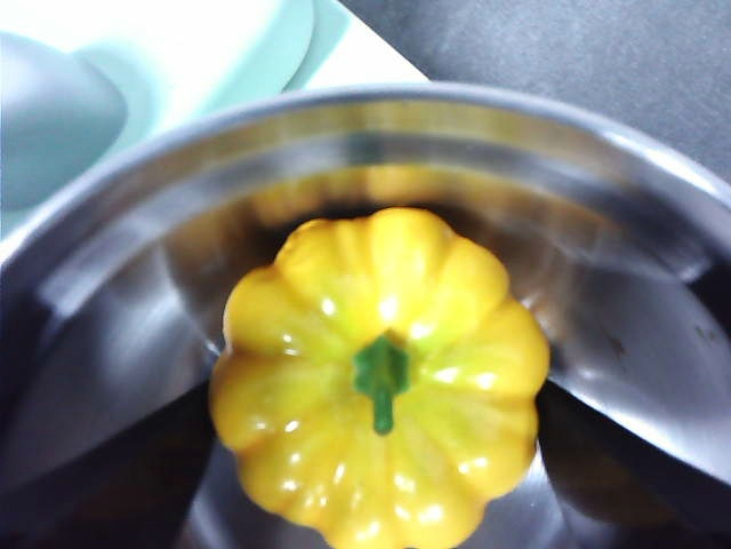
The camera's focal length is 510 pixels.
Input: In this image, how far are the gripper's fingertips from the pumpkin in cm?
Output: 2.8 cm.
